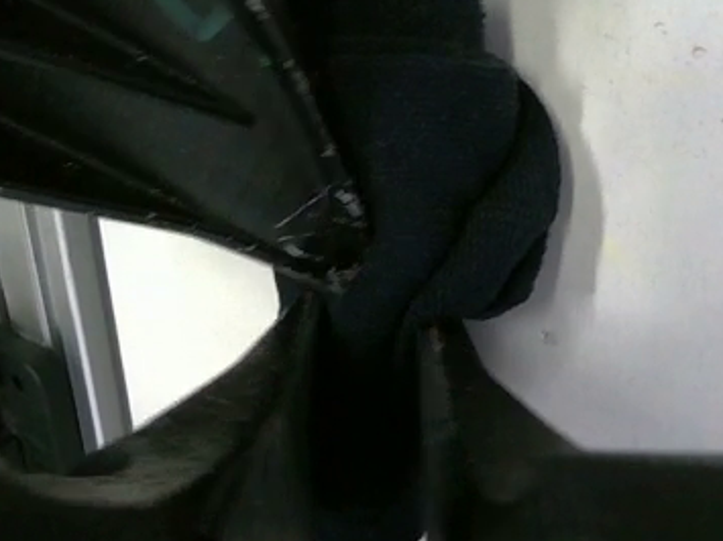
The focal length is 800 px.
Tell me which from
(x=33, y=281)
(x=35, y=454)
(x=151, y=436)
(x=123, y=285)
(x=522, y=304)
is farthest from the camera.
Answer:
(x=35, y=454)

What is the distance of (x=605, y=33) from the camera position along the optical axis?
12.5 cm

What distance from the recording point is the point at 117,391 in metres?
0.261

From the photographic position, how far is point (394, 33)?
0.124 metres

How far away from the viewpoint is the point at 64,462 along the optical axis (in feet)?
0.920

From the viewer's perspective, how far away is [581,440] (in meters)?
0.158

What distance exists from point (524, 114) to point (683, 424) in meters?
0.063

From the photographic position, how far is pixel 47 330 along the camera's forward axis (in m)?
0.269

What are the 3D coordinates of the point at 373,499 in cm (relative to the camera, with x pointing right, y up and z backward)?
(0.2, -3.7, -13.4)

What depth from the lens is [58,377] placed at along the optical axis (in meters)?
0.272

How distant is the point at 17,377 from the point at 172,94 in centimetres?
21.1

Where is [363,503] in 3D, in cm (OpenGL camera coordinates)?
(0.0, -3.8, -13.4)

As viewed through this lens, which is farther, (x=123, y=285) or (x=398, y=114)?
(x=123, y=285)

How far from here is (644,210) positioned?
13.3cm

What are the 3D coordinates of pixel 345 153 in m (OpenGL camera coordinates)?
(-0.002, 0.018, -0.120)

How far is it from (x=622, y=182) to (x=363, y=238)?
0.045 m

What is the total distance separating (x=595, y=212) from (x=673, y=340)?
2.6 centimetres

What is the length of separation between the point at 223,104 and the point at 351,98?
0.021 meters

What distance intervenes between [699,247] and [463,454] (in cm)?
7.3

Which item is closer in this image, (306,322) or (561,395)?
(306,322)

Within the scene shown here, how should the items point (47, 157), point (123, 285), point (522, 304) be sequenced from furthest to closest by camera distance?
point (123, 285) > point (522, 304) > point (47, 157)

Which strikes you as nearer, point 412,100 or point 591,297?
point 412,100

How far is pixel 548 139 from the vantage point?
0.438 feet
